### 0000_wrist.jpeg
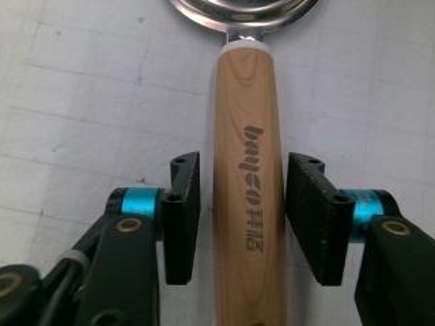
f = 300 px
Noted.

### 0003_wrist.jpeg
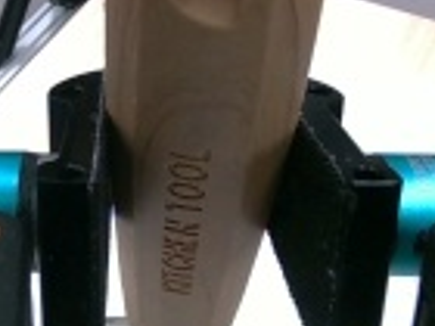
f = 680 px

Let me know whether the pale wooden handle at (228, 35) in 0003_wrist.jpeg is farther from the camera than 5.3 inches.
No
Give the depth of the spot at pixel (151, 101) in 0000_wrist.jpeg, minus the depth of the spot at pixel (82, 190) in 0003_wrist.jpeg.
1.6 inches
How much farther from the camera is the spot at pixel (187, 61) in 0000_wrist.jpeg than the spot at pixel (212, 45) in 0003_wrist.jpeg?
1.6 inches
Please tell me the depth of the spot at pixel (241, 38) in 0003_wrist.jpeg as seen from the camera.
3.2 inches
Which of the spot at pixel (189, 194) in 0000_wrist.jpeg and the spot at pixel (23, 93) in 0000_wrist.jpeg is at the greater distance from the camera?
The spot at pixel (23, 93) in 0000_wrist.jpeg
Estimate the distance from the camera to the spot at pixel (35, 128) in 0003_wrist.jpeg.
21.0 inches
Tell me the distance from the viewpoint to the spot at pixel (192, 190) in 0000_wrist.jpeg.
3.1 inches
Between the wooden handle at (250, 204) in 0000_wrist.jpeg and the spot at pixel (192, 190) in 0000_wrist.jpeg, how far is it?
0.8 inches
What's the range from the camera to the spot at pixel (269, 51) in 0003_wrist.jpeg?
3.2 inches
